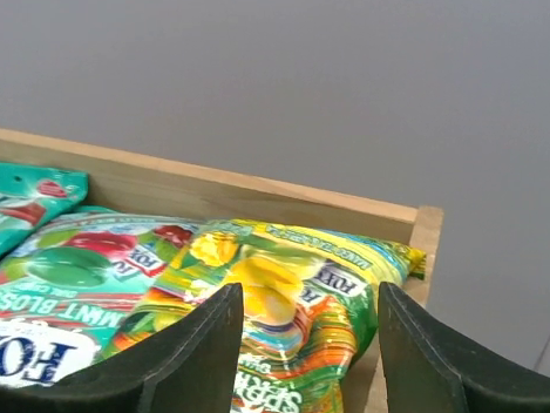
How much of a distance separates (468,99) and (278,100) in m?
0.184

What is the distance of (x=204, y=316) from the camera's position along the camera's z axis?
11.1 cm

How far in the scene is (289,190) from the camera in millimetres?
288

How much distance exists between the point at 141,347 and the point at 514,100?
442 millimetres

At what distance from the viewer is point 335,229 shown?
28.1 cm

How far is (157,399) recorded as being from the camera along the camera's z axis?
0.224ft

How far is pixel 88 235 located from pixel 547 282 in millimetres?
532

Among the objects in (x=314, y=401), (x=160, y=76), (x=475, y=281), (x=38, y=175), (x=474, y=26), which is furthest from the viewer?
(x=475, y=281)

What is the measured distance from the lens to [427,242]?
24.2cm

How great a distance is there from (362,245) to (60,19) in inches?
14.73

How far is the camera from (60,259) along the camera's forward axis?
0.273 meters

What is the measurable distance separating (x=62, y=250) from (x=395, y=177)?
33.7 cm

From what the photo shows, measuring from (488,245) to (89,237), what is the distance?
0.440 m

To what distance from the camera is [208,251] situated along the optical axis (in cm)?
24.5

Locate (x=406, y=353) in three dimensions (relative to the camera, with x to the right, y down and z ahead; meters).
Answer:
(0.029, 0.032, 0.097)

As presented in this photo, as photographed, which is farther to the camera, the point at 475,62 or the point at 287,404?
the point at 475,62

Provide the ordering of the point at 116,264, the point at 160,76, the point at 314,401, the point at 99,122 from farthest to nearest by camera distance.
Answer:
the point at 99,122
the point at 160,76
the point at 116,264
the point at 314,401

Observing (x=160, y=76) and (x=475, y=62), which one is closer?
(x=475, y=62)

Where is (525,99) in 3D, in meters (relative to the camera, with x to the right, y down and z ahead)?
(0.240, -0.103, 0.426)

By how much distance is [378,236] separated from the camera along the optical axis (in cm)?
27.1

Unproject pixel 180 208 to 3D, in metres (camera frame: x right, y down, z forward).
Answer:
(-0.065, 0.002, 0.327)

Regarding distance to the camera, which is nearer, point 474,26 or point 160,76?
point 474,26

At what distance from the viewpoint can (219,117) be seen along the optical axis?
0.480 m
